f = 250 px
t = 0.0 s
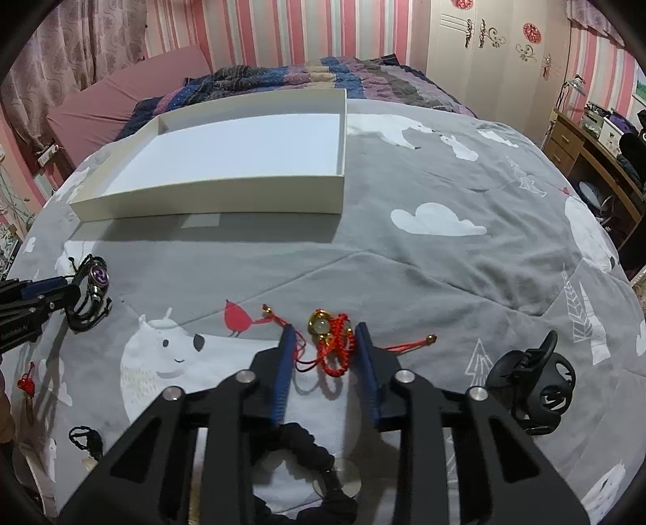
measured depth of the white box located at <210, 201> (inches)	7.0
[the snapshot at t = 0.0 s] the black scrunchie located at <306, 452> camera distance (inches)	3.3
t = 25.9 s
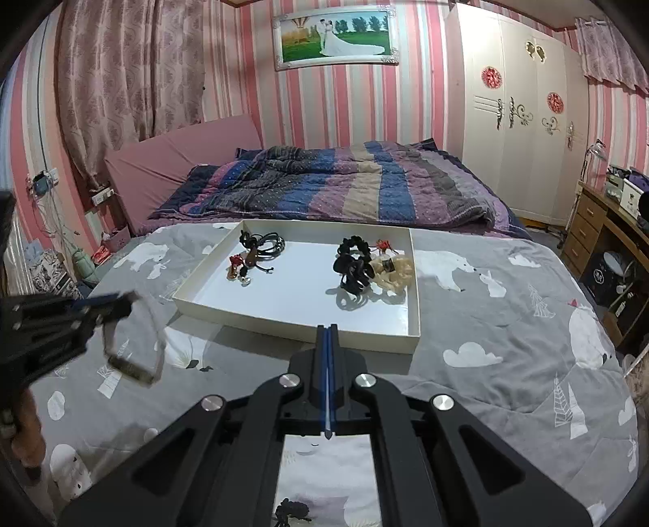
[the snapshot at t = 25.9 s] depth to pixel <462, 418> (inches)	2.2
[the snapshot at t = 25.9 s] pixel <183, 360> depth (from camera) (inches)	10.5
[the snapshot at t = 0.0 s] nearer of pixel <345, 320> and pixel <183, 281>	pixel <345, 320>
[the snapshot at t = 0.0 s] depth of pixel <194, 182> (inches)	6.4
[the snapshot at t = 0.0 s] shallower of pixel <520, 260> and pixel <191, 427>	pixel <191, 427>
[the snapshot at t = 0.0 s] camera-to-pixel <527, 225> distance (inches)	6.9
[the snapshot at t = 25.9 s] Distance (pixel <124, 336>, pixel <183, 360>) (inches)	5.5
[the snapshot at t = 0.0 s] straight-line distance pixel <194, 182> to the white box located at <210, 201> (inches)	0.8
